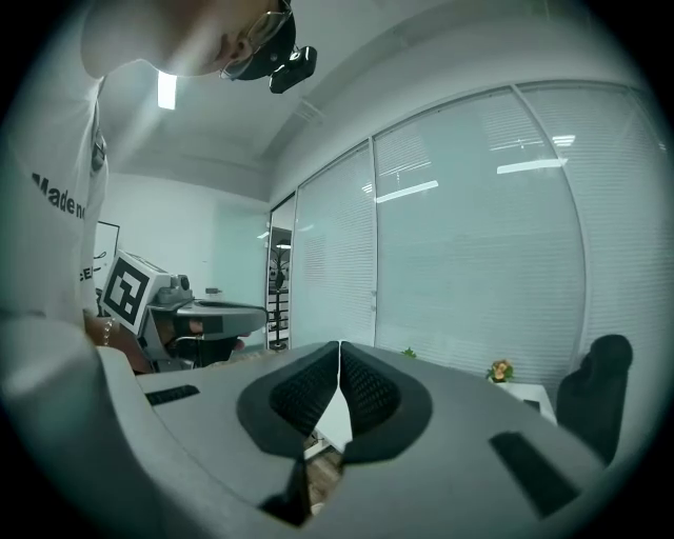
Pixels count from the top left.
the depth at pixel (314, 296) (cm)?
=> 145.1 cm
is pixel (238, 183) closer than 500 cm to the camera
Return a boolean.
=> true
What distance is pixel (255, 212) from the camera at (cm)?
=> 246.6 cm
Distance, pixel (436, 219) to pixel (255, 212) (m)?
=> 2.683 m
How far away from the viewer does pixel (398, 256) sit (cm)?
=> 87.6 cm
